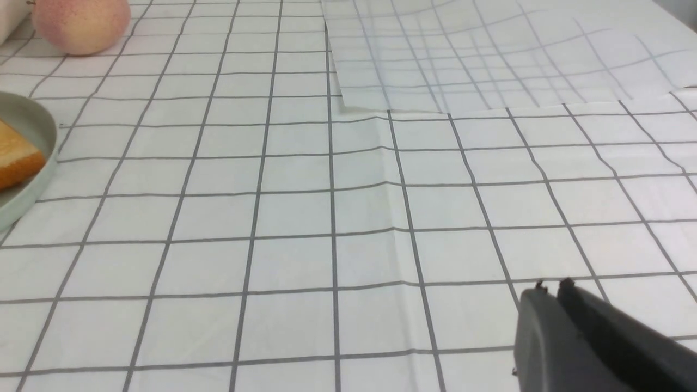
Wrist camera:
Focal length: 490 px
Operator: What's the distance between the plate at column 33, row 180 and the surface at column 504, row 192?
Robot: It comes to 11.4 in.
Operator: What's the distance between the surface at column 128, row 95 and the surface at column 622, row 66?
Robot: It comes to 16.8 in.
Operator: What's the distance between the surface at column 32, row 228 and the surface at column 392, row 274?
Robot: It comes to 8.5 in.
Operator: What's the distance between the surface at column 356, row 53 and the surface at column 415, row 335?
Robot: It comes to 11.9 in.
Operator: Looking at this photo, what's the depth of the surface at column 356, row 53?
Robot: Maybe 18.2 in.
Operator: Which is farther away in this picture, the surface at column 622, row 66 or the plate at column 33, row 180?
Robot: I'd go with the surface at column 622, row 66.
